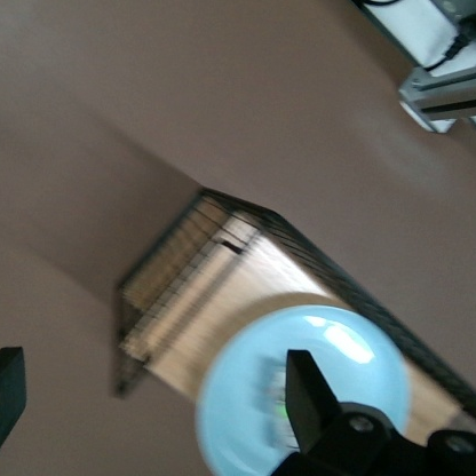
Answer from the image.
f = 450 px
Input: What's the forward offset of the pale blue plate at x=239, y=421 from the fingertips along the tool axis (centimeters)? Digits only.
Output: 19.6
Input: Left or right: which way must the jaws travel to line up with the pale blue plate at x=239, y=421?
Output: right
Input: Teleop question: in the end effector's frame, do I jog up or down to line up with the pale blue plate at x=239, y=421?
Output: down
